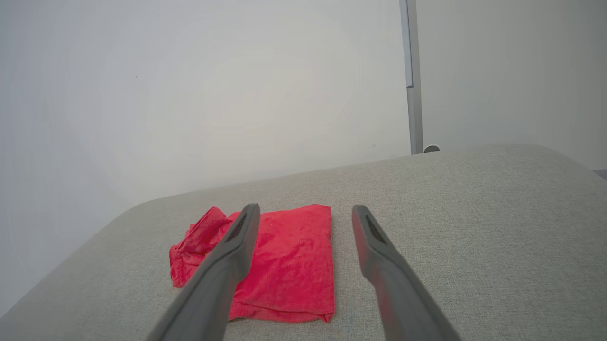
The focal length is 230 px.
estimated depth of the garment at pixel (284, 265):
26 centimetres
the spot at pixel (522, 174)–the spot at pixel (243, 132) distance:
66 centimetres
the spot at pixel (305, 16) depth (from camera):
56 centimetres
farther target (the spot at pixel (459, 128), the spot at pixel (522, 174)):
The spot at pixel (459, 128)
